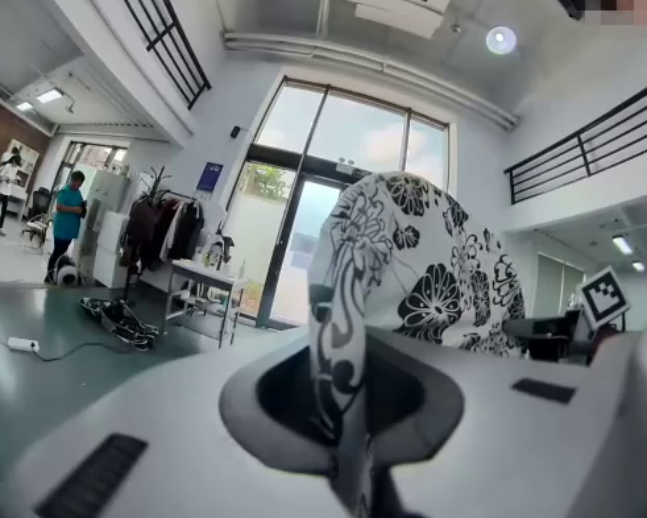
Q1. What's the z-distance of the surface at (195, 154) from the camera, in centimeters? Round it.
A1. 246cm.

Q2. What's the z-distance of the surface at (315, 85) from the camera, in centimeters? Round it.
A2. 288cm.

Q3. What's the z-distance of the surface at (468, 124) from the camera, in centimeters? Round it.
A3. 271cm.

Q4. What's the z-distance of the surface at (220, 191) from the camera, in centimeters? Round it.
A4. 248cm.

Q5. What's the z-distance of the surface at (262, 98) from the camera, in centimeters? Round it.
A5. 255cm.

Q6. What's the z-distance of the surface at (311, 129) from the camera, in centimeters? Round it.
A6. 287cm.

